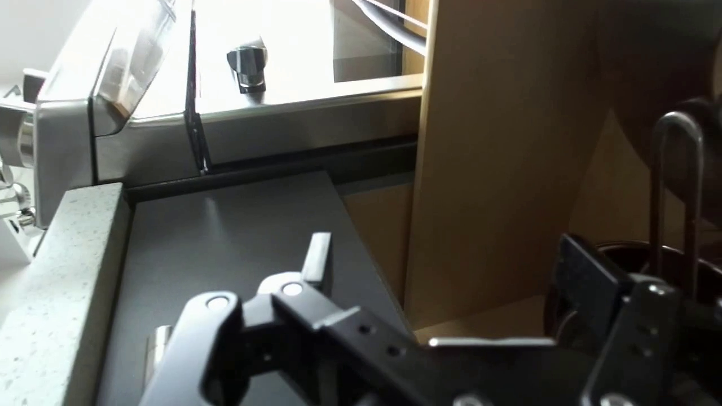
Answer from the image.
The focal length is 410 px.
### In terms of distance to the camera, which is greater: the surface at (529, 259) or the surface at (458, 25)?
The surface at (529, 259).

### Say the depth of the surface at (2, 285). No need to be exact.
About 111cm.

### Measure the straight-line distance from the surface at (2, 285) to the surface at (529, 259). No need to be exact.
About 133cm.

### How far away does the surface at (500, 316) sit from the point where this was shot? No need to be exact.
About 50cm.

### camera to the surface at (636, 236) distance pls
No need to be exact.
About 39cm.

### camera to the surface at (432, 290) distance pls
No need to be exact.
About 45cm.

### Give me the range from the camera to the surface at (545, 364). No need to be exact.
About 9cm.

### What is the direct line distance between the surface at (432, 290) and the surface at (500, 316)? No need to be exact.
About 11cm.

